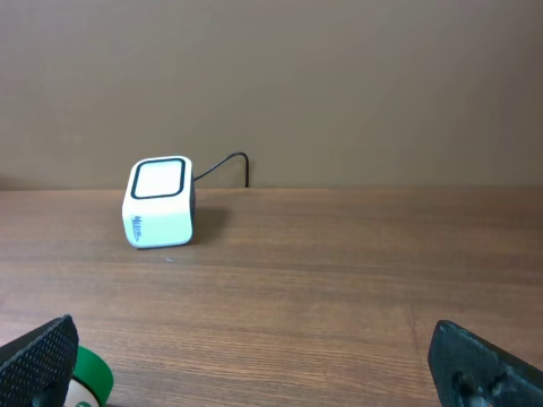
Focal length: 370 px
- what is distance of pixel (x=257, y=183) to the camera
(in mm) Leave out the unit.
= 647
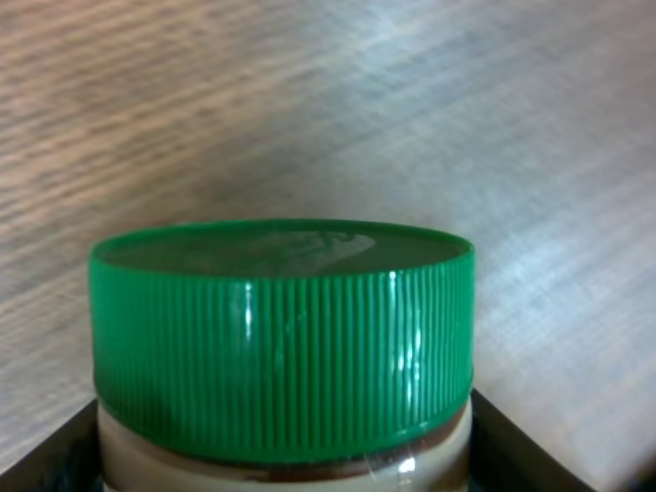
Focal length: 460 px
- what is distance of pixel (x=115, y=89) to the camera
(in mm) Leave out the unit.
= 108
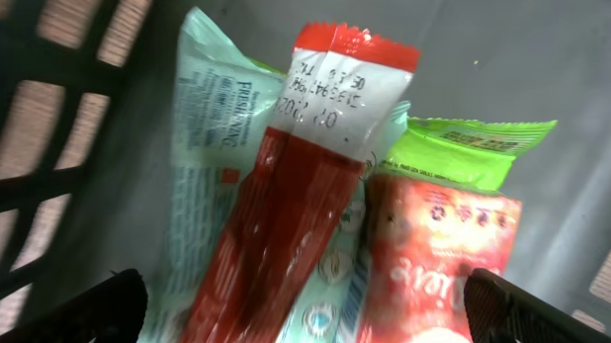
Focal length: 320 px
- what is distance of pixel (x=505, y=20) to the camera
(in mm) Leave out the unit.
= 148
